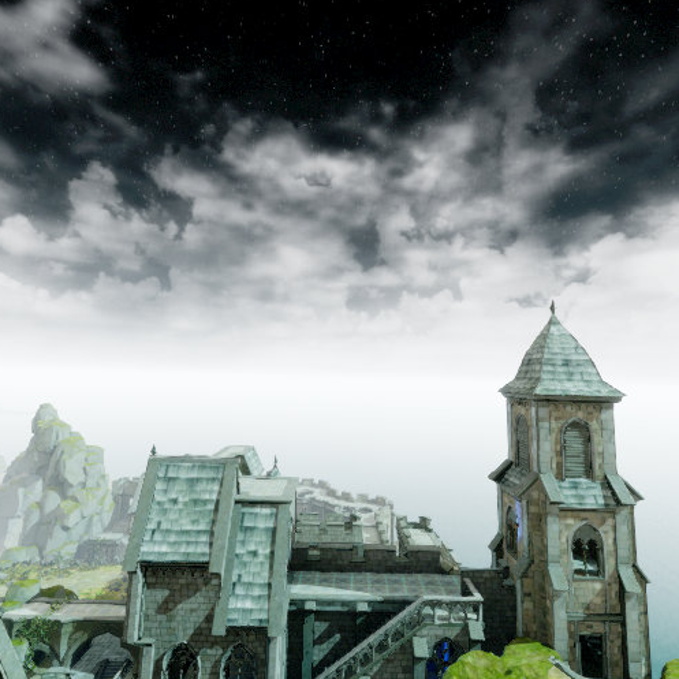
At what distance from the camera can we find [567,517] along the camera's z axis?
26463mm

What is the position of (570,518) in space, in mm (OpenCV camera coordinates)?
(13804, 10866, 26449)

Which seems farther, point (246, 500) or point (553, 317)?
point (553, 317)

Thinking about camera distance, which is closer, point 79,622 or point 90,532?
point 79,622

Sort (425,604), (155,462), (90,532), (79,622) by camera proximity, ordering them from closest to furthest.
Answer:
(425,604)
(155,462)
(79,622)
(90,532)

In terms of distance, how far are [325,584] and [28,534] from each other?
75213mm

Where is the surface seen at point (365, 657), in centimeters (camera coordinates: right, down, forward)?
(154, 1882, 2634)

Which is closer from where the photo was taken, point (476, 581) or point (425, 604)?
point (425, 604)

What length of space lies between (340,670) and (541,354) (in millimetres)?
22632

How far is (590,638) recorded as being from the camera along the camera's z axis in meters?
28.7

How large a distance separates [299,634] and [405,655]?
6.73m

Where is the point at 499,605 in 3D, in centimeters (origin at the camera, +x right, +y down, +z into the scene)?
(1028, 1728, 2867)

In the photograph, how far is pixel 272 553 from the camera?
26852 mm

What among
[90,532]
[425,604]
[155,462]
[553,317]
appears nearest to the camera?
[425,604]

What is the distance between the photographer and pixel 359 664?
26063 millimetres

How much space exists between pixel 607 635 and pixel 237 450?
3961 cm

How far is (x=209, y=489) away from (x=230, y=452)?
2514 centimetres

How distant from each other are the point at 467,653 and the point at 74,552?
77903mm

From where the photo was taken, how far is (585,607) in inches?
1023

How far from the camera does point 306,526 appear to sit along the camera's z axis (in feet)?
163

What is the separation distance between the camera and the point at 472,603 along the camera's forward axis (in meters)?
26.1

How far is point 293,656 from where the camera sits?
2817 cm

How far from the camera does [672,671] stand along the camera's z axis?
24503mm
